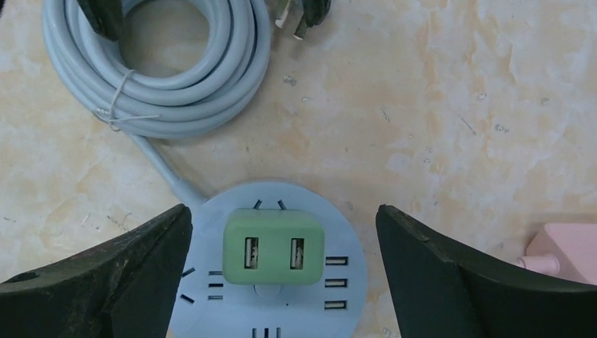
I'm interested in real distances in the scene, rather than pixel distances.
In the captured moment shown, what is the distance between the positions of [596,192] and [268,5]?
0.846 ft

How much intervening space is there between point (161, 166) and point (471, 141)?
0.641ft

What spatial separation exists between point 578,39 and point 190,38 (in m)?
0.26

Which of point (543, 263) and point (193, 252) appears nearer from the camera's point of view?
point (193, 252)

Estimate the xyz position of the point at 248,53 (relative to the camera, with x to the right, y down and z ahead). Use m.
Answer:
(-0.026, -0.059, 0.176)

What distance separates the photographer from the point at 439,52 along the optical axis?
224 mm

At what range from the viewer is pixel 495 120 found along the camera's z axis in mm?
231

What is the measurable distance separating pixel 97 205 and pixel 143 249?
11.8 centimetres

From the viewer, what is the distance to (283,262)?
134 millimetres

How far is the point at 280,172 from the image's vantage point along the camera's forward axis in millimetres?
210

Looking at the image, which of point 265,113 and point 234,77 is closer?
point 234,77

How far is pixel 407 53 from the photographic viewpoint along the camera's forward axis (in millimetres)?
221

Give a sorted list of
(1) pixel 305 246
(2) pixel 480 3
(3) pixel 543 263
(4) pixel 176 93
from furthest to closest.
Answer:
(2) pixel 480 3
(3) pixel 543 263
(4) pixel 176 93
(1) pixel 305 246

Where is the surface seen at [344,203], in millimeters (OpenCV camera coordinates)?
(28, 21, 216)

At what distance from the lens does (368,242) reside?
219 mm

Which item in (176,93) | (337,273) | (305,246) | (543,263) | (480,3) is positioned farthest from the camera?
(480,3)

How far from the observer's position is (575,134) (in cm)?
23.9

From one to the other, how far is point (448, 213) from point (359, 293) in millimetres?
85

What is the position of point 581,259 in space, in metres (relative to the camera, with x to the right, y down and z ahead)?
(0.163, 0.052, 0.199)

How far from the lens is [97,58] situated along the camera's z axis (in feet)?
0.50

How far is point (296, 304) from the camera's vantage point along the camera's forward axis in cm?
18.3

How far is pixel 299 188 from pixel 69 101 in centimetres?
14.0
